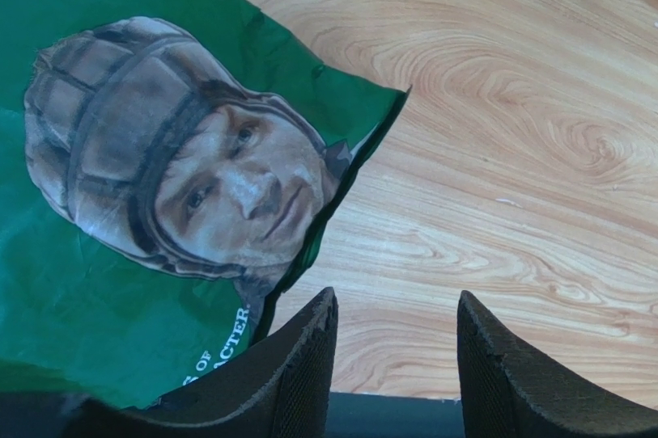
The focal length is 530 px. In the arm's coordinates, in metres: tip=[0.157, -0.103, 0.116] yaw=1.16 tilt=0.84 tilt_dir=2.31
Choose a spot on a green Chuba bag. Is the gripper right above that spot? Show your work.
Green Chuba bag: pixel (123, 141)
Where the gripper would land: (320, 259)
Offset right in the picture ≈ -0.068 m
Offset up in the picture ≈ 0.044 m
Picture right, in the arm's axes = (cos(yaw), sin(yaw)) = (cos(1.16), sin(1.16)) = (0.399, 0.917)
Picture up, in the arm's axes = (-sin(yaw), cos(yaw)) = (-0.917, 0.399)
Move = offset right × picture right + offset up × picture up = -0.068 × (0.399, 0.917) + 0.044 × (-0.917, 0.399) = (-0.067, -0.045) m
Goal = tip + move = (0.157, -0.103) + (-0.067, -0.045) = (0.090, -0.148) m
Length of the move = √((-0.067)² + (-0.045)²) = 0.081 m
Lined up (within 0.02 m)? 0.081 ≥ 0.02, so no
